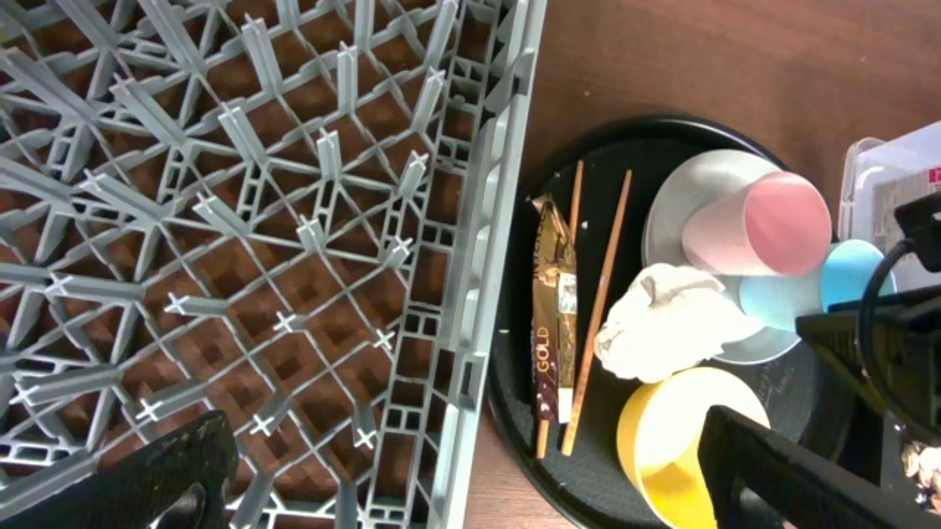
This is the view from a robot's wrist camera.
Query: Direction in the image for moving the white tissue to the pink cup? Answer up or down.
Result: Up
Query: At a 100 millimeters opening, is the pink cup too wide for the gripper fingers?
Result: Nope
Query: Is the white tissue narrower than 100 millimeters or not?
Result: Yep
